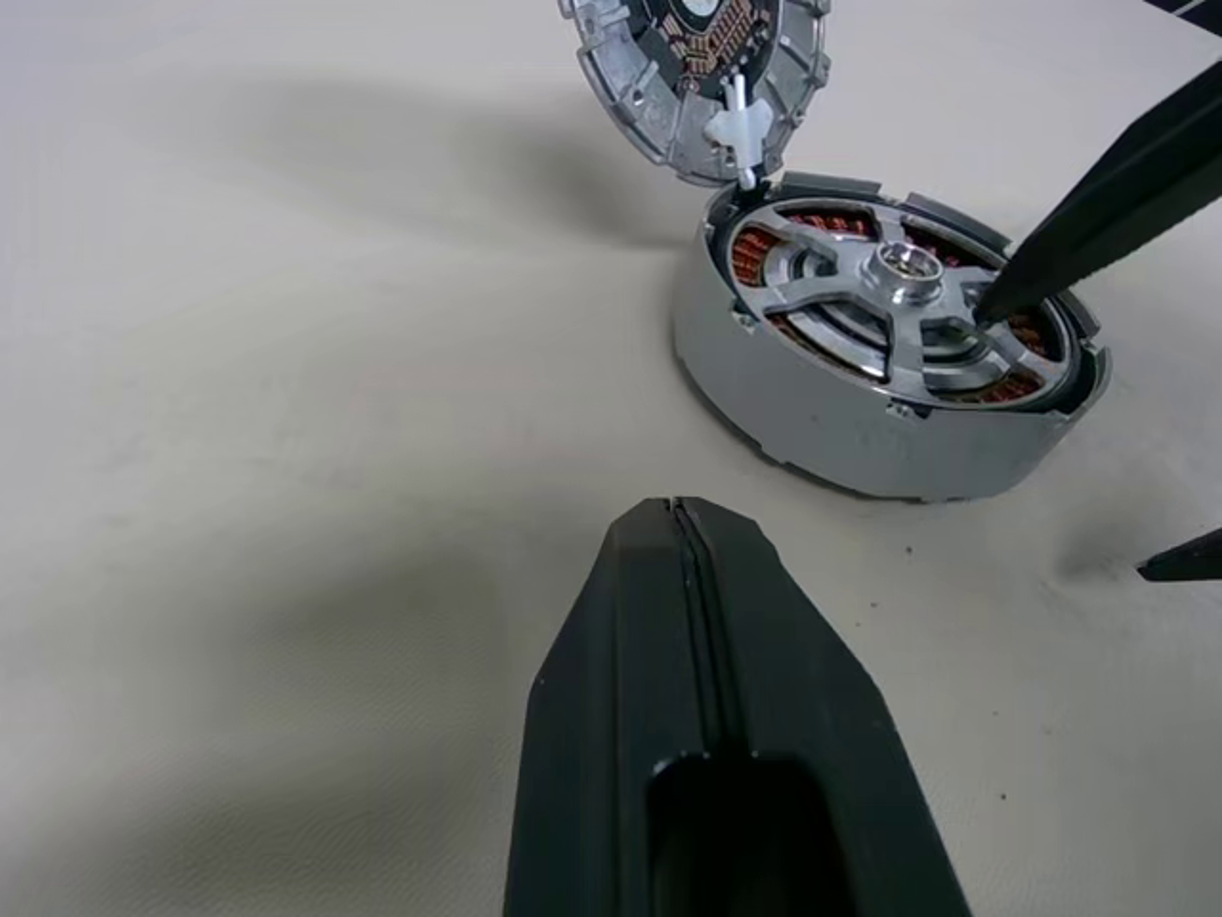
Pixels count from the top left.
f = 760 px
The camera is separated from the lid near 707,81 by 18.2cm.
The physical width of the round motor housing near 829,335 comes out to 8.9cm.
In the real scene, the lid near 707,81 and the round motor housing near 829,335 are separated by 7.2cm, point to point.
